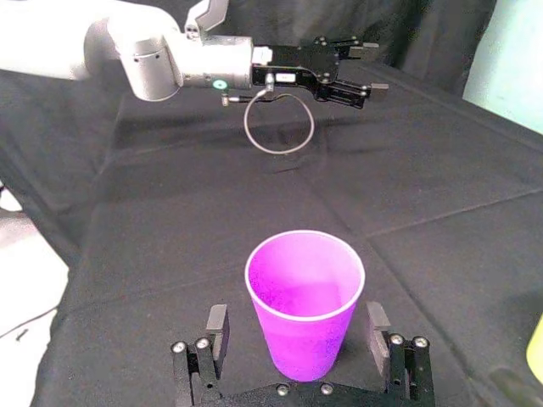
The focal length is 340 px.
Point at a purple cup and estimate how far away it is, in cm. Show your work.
Location: (304, 275)
Edges: (272, 360), (321, 232)
Size in the image = sqrt((321 - 272)**2 + (360 - 232)**2) = 137 px
Actual size ~ 8.7 cm
Depth = focal length * actual size / size in the image = 340 * 8.7 / 137 = 21.6 cm
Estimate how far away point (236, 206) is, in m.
0.366
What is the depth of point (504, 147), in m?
0.443
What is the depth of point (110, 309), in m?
0.264
